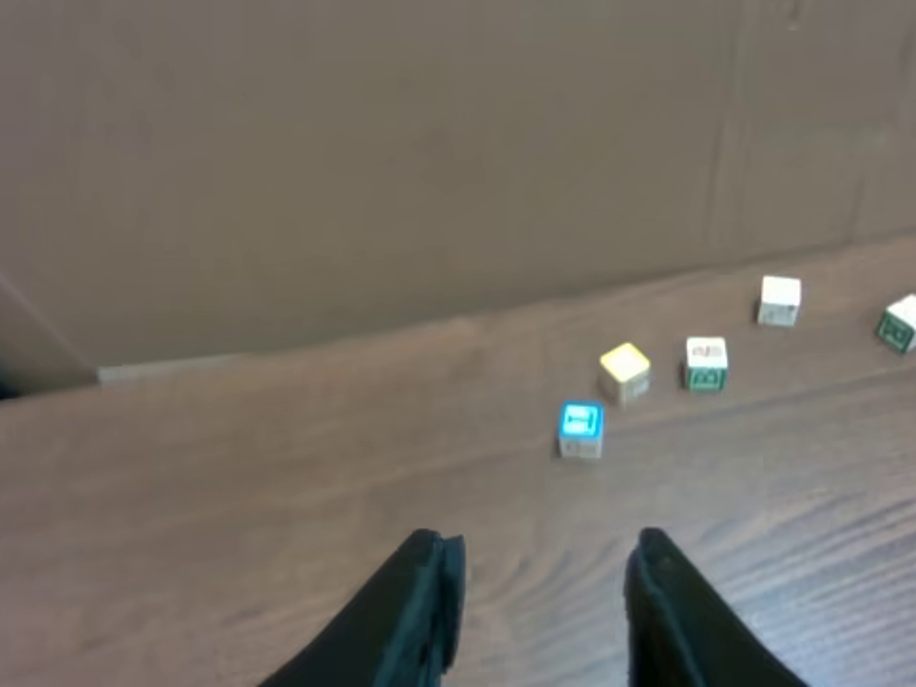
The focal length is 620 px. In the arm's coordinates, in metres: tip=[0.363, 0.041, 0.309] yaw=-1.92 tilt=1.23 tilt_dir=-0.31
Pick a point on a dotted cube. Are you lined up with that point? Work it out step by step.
Dotted cube: at (581, 428)
Going straight down, the gripper lands: below the image
Gap right in the image ≈ 0.014 m
Gap up in the image ≈ 0.233 m
Image right, in the arm's axes = (cos(yaw), sin(yaw)) = (cos(-1.92), sin(-1.92)) = (-0.342, -0.940)
Image up, in the arm's axes = (-sin(yaw), cos(yaw)) = (0.940, -0.342)
Move = gap right × image right + gap up × image up = 0.014 × (-0.342, -0.940) + 0.233 × (0.940, -0.342) = (0.214, -0.093) m
Goal = tip + move = (0.363, 0.041) + (0.214, -0.093) = (0.577, -0.052) m
Distance to move = √(0.214² + (-0.093)²) = 0.233 m
Lined up (within 0.02 m)? 0.233 ≥ 0.02, so no
